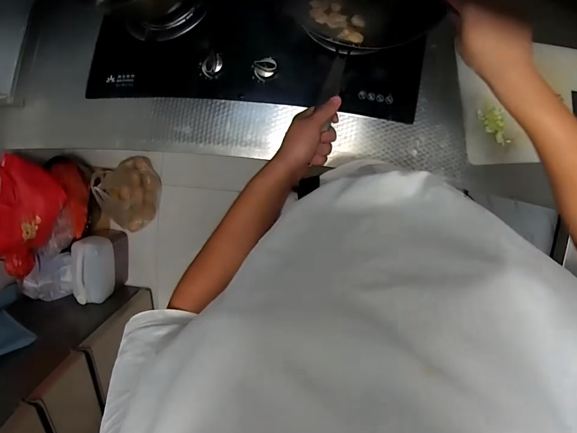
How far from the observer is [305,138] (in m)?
0.508

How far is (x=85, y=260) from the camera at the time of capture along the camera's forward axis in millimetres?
1236

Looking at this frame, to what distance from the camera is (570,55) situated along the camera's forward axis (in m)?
0.634

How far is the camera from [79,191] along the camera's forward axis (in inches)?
49.23

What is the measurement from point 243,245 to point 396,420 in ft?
1.000

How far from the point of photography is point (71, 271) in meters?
1.260

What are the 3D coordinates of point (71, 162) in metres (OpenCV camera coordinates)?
(-0.856, -0.227, 1.256)

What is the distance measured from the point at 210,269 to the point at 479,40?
0.402 meters

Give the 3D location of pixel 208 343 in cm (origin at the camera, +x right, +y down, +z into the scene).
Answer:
(-6.4, 9.4, 26.8)

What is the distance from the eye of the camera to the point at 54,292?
123.2 cm

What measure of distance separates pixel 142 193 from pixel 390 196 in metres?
1.283

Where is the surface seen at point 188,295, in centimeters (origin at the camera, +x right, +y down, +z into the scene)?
(-12.1, 9.0, 42.2)

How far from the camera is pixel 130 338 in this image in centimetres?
37.3

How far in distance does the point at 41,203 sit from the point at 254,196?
3.640ft

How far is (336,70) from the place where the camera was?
54.9 centimetres

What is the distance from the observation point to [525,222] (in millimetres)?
976

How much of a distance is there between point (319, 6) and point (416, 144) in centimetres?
33.3
